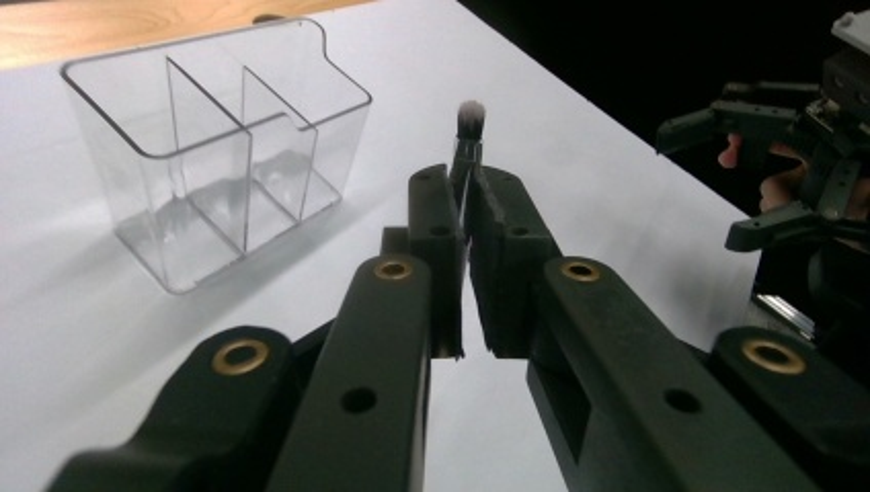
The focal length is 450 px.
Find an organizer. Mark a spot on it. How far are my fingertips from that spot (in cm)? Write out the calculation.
Where the fingertips would meet: at (454, 226), depth ≈ 10.8 cm
Organizer: at (222, 115), depth ≈ 20.0 cm
Forward = object depth - fingertip depth = 20.0 - 10.8 = 9.2 cm
Right of the fingertips ≈ -10.1 cm
Down from the fingertips ≈ -5.4 cm
Straight-line distance = √(forward² + right² + down²) = √(9.2² + (-10.1)² + (-5.4)²) = 14.7 cm
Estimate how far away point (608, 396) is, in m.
0.057
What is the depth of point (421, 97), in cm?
43.0
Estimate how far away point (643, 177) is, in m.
0.486
